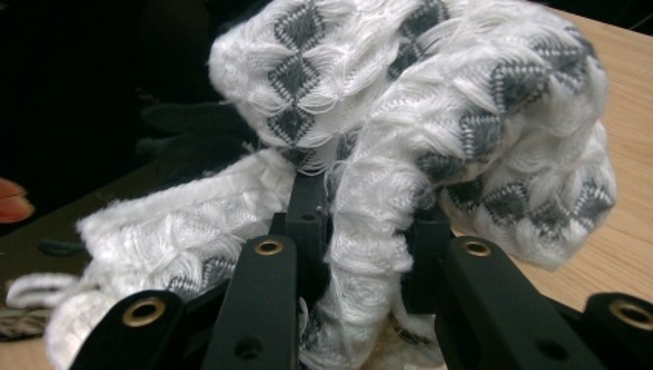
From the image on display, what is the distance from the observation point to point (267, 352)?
1.88 inches

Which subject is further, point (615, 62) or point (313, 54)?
point (615, 62)

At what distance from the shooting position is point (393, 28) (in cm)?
8.0

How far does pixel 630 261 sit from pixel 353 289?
0.572 ft

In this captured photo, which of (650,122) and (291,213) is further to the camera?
(650,122)

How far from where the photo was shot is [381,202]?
0.240ft

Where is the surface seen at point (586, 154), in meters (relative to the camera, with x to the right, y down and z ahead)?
(0.061, -0.007, 0.078)

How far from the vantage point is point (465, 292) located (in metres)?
0.063

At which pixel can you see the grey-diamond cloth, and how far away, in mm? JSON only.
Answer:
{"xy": [431, 116], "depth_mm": 71}

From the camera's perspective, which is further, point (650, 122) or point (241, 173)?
point (650, 122)

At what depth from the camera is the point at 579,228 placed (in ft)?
0.266

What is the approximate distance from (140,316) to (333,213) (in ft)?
0.142

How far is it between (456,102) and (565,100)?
23 millimetres

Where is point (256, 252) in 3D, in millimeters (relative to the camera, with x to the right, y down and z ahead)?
(-15, 14, 71)

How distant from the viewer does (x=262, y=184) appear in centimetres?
9.9

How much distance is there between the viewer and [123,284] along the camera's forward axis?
0.289 ft

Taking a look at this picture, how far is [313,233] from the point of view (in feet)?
0.256

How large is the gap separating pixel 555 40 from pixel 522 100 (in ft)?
0.044
